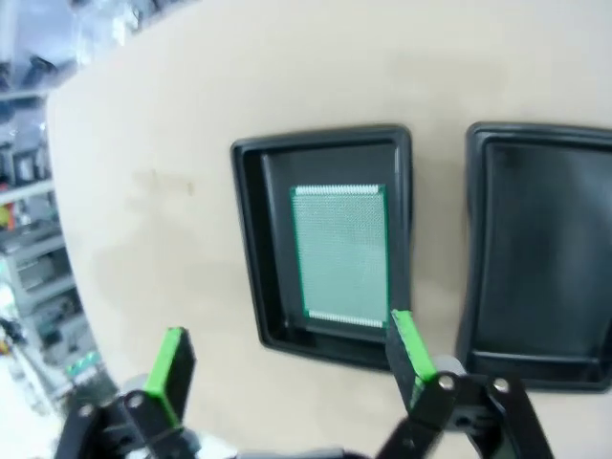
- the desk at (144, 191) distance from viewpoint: 36.7 centimetres.
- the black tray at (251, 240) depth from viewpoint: 27.8 centimetres.
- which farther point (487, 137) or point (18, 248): Point (18, 248).
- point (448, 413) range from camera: 8.0 centimetres.
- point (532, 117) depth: 18.6 centimetres.
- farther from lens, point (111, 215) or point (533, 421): Point (111, 215).
